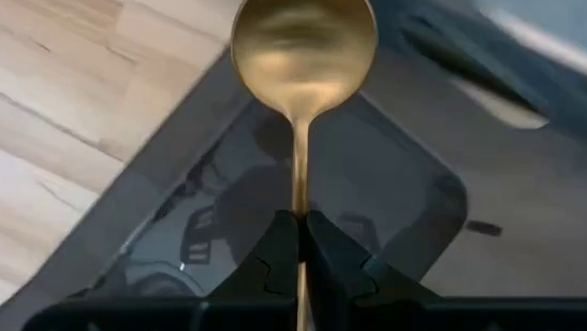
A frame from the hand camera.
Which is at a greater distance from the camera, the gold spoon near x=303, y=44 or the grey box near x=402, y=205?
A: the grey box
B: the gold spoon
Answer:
A
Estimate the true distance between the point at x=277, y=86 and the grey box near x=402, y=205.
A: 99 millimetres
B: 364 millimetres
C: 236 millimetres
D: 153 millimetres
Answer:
A
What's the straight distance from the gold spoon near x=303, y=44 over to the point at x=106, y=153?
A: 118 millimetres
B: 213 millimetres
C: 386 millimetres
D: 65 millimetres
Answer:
A
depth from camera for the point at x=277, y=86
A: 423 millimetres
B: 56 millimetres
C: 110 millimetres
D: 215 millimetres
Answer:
C
